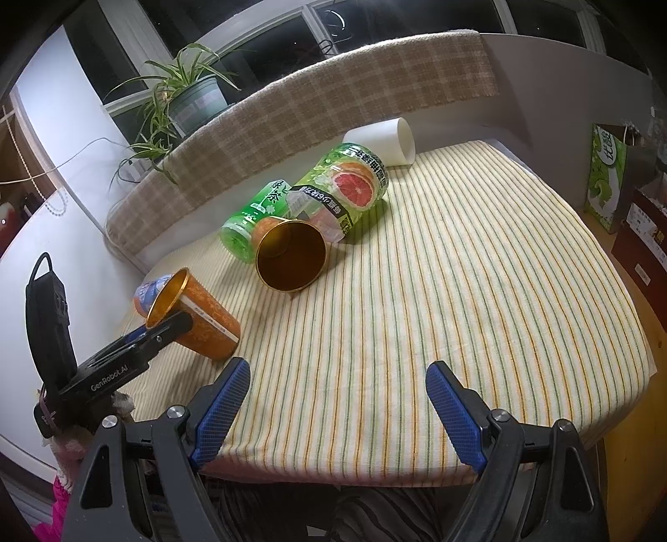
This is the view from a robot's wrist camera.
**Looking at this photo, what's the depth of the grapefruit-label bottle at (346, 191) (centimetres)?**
~24.5 centimetres.

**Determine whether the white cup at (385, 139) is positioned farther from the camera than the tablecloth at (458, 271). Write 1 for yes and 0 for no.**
1

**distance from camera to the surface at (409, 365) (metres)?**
~0.173 metres.

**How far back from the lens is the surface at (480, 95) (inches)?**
~11.1 inches.

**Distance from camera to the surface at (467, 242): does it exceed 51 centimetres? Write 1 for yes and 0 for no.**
0

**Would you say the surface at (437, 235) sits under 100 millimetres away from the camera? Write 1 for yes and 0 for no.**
0

